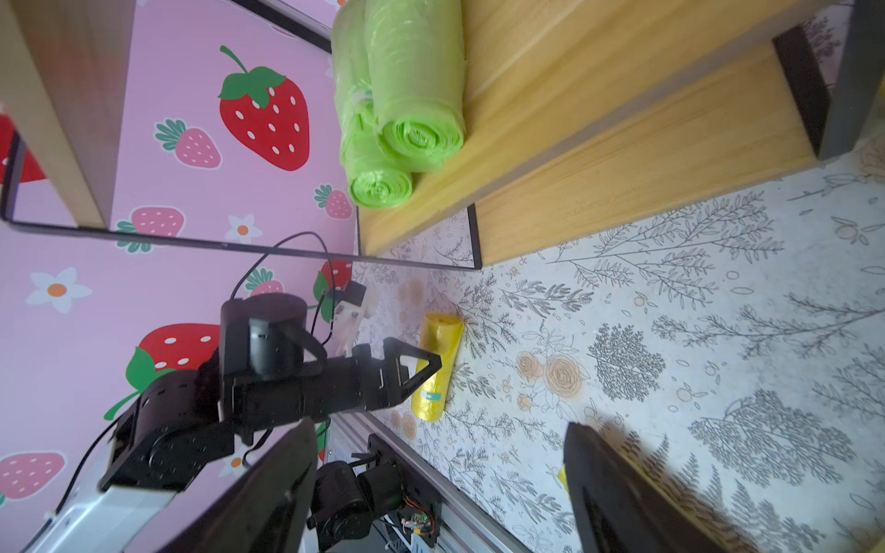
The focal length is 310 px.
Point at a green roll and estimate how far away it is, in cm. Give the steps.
Position in the image: (413, 29)
Edges: (371, 87), (463, 81)
Size in the image = √((463 - 371)² + (87 - 81)²) = 92 px
Actual size ≈ 5.3 cm
Distance from the camera = focal length · actual size / size in the image = 310 · 5.3 / 92 = 17.9 cm
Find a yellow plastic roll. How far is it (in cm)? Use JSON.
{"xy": [444, 327], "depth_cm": 40.2}
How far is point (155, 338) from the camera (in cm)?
54.1
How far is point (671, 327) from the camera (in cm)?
25.1
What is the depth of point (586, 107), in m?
0.14
